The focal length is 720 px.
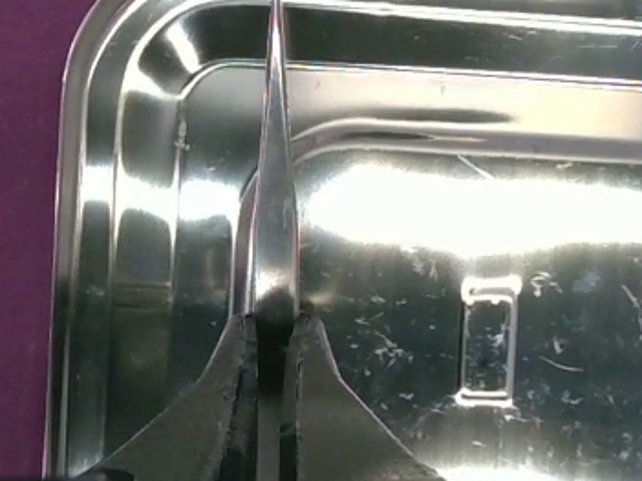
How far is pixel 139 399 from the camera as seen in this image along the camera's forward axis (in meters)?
0.154

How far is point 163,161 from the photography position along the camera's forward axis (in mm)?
151

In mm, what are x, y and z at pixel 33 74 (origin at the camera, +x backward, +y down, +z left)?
(-151, -36, 62)

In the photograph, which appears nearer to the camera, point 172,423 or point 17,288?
point 172,423

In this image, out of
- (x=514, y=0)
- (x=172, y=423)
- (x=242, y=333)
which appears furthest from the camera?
(x=514, y=0)

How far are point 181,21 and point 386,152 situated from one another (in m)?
0.052

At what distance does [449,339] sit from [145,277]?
0.067 metres

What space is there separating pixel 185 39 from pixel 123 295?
0.056 metres

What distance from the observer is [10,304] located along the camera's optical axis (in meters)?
0.153

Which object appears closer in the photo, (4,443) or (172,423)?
(172,423)

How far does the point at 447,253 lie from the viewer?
0.513 feet

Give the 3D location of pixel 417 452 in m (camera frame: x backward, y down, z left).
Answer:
(-0.158, 0.046, -0.021)

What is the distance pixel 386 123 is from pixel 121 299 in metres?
0.068

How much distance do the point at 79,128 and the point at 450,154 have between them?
0.080 metres

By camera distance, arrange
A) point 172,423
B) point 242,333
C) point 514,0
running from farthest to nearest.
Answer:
point 514,0
point 242,333
point 172,423

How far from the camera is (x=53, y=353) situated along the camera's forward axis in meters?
0.151

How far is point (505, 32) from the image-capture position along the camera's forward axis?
0.502ft

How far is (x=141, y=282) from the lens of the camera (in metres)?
0.152

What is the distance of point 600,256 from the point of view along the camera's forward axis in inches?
6.24

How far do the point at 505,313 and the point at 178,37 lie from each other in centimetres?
9.3

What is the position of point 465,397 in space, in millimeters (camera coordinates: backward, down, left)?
(-158, 34, -32)

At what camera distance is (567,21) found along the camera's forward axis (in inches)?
6.03
